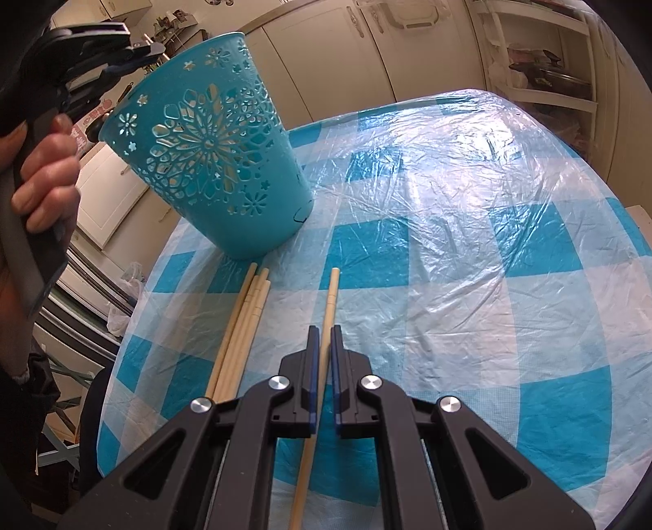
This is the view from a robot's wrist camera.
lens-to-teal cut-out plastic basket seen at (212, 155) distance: 13 cm
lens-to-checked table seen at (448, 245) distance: 13 cm
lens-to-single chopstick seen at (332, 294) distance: 15 cm
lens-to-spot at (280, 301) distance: 16 cm
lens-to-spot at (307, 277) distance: 16 cm
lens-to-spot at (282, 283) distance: 17 cm
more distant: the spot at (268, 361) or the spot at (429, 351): the spot at (268, 361)
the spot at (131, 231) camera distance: 89 cm
